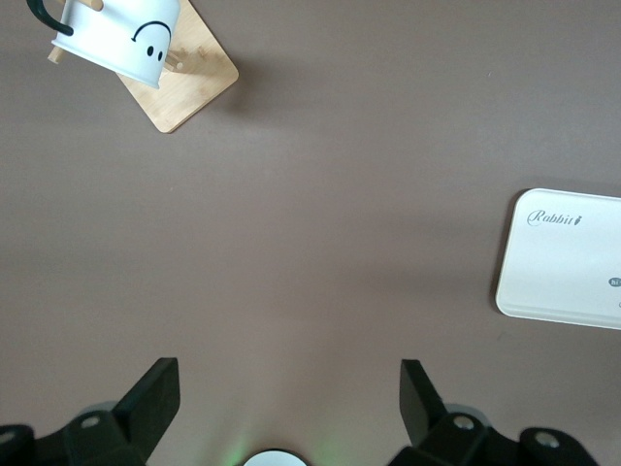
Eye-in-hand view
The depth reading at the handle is 309 millimetres.
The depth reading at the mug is 327 millimetres.
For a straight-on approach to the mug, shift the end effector 154 millimetres to the left and 223 millimetres up.
